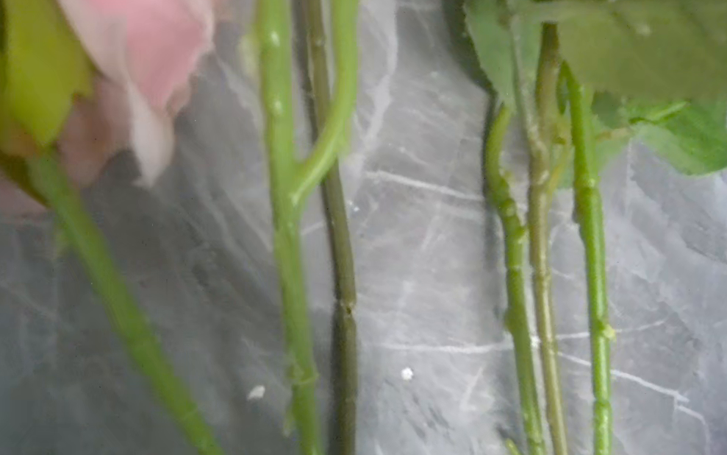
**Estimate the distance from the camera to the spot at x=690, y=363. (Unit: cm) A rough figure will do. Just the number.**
19

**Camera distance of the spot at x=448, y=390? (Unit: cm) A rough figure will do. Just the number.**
13

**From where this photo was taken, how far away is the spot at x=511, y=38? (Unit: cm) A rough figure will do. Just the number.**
11

